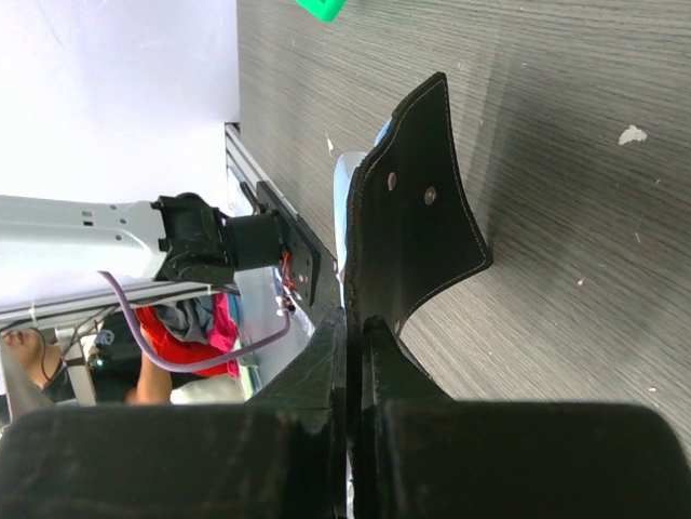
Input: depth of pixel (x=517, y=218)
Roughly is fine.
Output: About 0.22m.
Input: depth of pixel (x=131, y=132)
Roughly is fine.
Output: About 0.72m.
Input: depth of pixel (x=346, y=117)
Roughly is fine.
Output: About 0.38m.
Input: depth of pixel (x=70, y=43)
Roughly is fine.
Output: About 0.63m.
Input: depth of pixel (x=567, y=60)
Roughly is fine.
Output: About 0.19m.
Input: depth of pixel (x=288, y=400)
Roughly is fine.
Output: About 0.08m.
